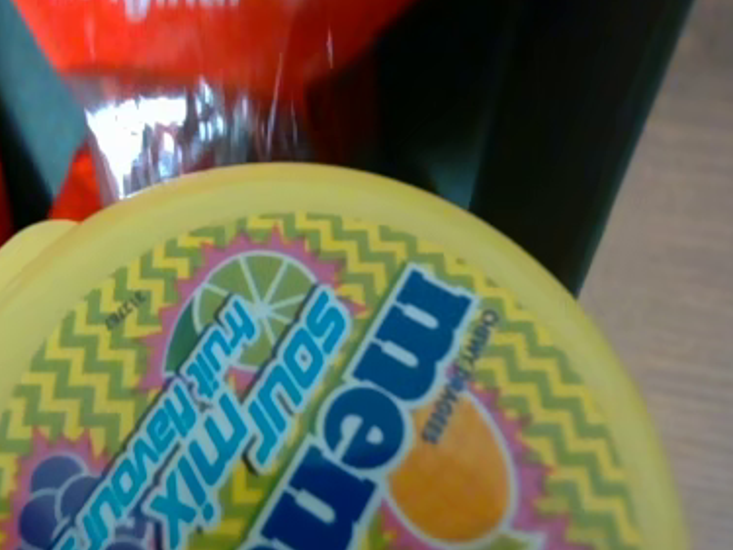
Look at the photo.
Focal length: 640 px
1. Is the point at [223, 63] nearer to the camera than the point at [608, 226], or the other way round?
the point at [223, 63]
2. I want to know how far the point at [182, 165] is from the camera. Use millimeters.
95 mm
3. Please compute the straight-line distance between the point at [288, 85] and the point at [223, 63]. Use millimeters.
10 mm
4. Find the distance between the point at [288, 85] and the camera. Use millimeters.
91 mm
